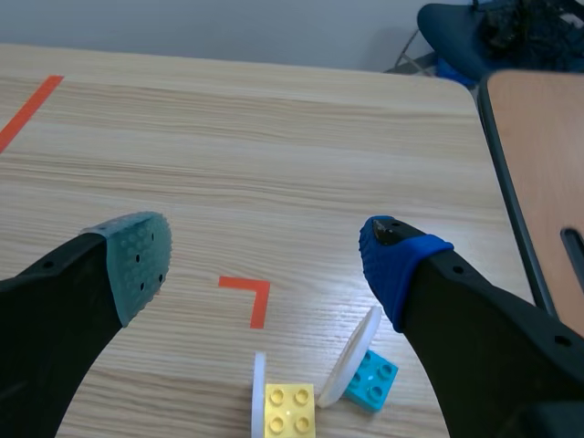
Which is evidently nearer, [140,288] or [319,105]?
[140,288]

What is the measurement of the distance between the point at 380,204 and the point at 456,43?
997mm

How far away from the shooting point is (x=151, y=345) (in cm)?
26.5

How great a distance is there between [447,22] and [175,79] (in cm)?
106.8

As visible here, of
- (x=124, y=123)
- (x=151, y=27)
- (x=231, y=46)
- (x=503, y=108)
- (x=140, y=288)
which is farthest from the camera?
(x=231, y=46)

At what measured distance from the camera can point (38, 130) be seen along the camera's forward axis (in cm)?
39.3

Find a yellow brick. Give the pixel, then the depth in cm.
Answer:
(290, 407), 21.1 cm

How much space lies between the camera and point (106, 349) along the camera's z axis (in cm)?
26.2

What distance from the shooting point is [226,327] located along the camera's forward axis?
0.275 meters

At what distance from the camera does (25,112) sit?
40.9 cm

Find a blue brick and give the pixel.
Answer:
(374,378)

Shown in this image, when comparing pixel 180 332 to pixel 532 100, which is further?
pixel 532 100

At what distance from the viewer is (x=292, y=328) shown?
27.6 centimetres

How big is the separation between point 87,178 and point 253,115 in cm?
18.8

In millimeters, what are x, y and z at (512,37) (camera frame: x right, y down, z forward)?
(614, -514, 1008)

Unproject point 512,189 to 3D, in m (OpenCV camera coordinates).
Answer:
(0.219, -0.029, 0.361)

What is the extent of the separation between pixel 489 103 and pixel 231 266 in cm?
37.2

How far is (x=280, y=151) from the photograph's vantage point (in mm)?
383

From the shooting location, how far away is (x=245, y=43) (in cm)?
115.0
